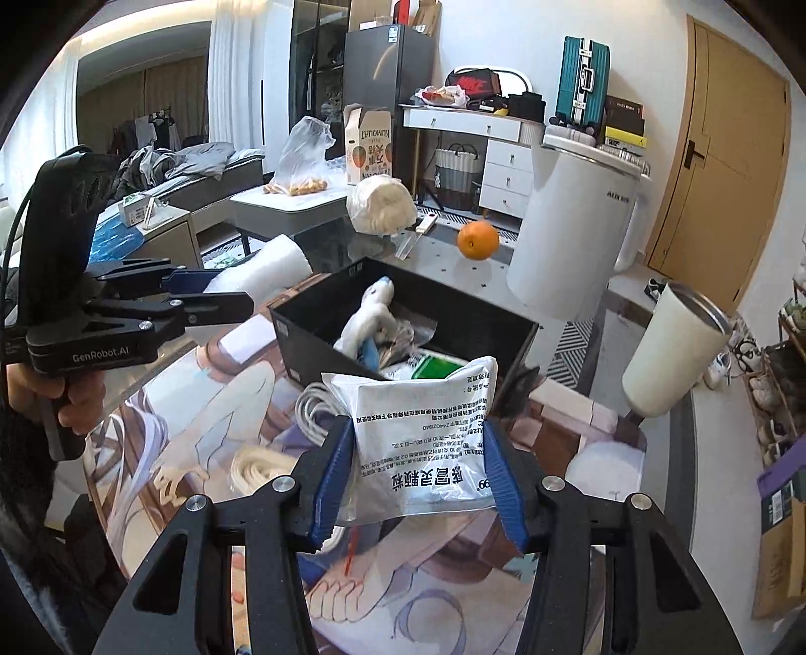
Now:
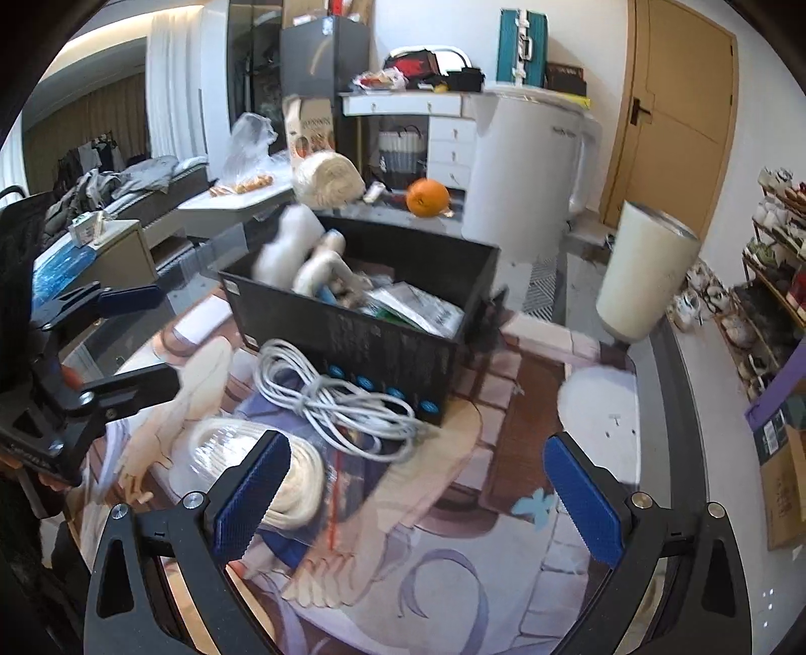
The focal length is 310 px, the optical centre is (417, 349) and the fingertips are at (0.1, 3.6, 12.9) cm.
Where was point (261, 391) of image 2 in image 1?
[299, 425]
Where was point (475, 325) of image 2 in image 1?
[507, 393]
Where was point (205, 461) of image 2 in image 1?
[244, 487]
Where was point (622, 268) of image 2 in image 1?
[652, 349]
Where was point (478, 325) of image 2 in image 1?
[511, 393]
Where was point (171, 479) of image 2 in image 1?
[206, 490]
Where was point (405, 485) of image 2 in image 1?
[416, 532]
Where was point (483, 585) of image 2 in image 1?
[465, 623]
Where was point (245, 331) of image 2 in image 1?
[289, 364]
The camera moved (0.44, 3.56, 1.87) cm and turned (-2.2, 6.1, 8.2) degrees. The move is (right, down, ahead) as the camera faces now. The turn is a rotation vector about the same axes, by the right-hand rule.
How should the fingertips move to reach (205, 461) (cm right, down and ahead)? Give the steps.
Match in image 1: (244, 487)
Lens distortion: too large to triangulate
Depth: about 13.6 cm
Right of the camera: about -12.0 cm
Down from the camera: about 6.4 cm
From the fingertips = (right, down, depth) - fingertips = (-12.0, 6.4, 13.6) - (0.1, 3.6, 12.9) = (-12.1, 2.8, 0.7) cm
Between the fingers? no
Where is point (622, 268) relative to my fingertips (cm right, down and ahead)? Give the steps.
Match in image 1: (652, 349)
Lens distortion: too large to triangulate
Depth: about 23.3 cm
Right of the camera: about 18.9 cm
Down from the camera: about -7.5 cm
From the fingertips = (right, down, depth) - fingertips = (18.9, -7.5, 23.3) - (0.1, 3.6, 12.9) = (18.8, -11.1, 10.4) cm
Between the fingers? no
